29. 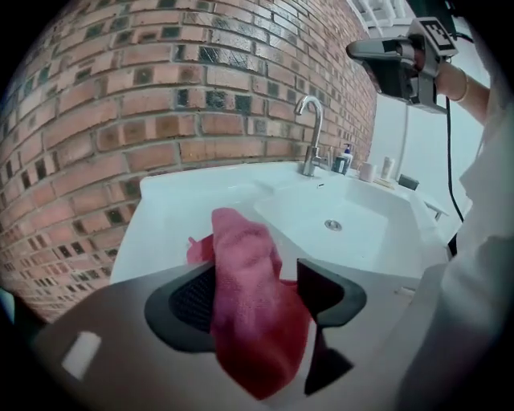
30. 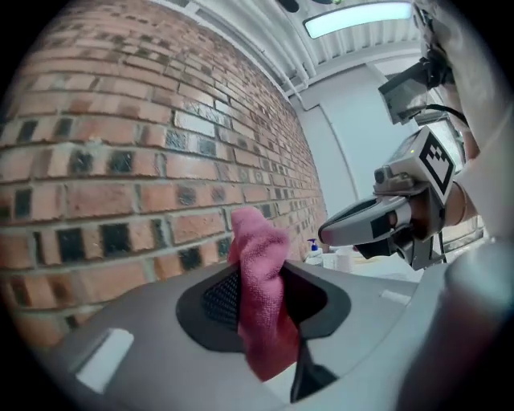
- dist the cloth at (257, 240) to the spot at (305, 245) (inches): 24.7
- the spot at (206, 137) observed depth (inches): 10.8
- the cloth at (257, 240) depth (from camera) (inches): 3.8
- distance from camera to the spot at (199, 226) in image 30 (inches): 8.9
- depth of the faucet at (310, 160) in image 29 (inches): 16.0
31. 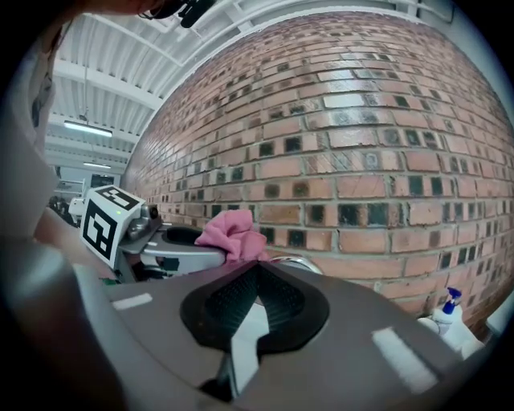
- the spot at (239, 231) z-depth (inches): 6.6
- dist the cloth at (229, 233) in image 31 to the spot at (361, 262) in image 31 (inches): 11.3
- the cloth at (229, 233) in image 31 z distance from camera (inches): 6.4
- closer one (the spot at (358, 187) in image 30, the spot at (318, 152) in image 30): spot at (358, 187) in image 30
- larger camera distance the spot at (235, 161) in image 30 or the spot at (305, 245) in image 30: spot at (305, 245) in image 30
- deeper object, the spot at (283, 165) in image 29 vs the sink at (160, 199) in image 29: spot at (283, 165) in image 29
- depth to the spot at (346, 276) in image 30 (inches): 2.4
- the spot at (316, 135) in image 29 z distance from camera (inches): 14.3
